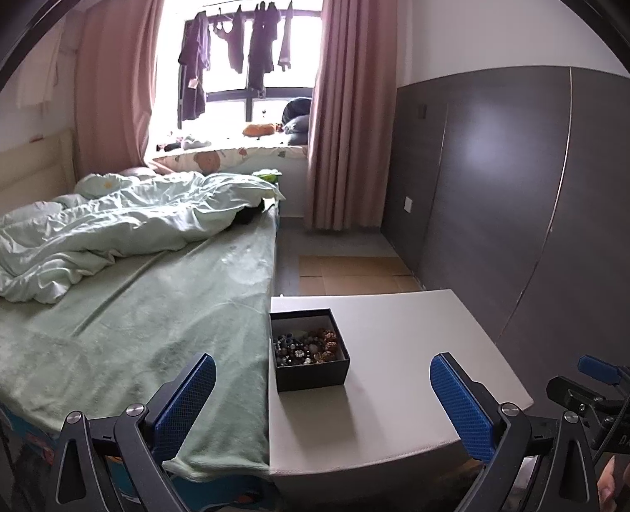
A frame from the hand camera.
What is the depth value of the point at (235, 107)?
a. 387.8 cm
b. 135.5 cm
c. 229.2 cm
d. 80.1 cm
c. 229.2 cm
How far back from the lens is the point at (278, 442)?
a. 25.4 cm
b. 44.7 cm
a. 25.4 cm
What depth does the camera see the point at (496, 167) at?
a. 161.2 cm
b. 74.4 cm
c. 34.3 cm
b. 74.4 cm
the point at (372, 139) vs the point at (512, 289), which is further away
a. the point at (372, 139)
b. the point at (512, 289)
a. the point at (372, 139)
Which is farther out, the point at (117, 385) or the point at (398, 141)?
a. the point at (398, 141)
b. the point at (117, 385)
a. the point at (398, 141)
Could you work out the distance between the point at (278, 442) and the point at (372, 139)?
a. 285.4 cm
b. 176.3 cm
b. 176.3 cm
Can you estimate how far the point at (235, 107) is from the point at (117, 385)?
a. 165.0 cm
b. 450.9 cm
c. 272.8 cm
c. 272.8 cm
